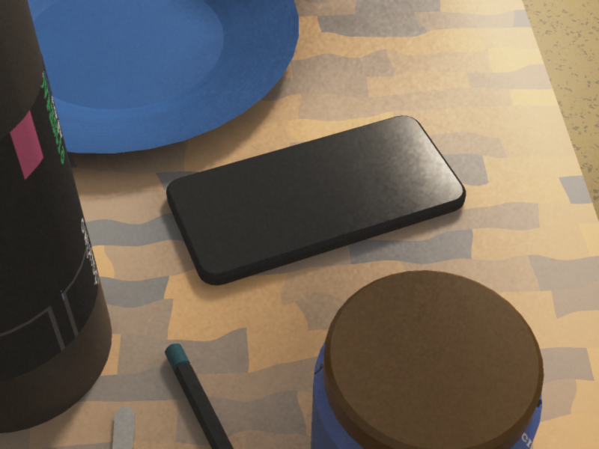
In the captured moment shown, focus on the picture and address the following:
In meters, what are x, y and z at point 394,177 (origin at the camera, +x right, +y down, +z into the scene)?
(0.049, -0.024, 0.477)

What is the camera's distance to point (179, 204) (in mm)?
464

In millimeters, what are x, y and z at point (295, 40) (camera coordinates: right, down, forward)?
(-2, -106, 536)

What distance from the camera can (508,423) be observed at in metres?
0.29

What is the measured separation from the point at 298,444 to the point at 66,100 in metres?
0.24

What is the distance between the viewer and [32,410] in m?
0.39

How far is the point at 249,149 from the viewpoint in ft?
1.64

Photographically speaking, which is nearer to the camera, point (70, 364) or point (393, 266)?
point (70, 364)

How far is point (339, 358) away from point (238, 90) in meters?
0.24

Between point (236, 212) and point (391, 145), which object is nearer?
point (236, 212)

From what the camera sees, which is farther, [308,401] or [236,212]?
[236,212]

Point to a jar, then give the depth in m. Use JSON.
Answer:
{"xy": [427, 369], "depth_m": 0.305}

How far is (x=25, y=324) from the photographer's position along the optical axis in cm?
34.6

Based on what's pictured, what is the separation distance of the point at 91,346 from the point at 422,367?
0.507 feet

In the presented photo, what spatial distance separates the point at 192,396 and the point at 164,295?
61 millimetres

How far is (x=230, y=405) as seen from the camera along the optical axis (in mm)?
402

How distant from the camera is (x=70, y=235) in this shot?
34.7 centimetres

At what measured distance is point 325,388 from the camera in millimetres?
313
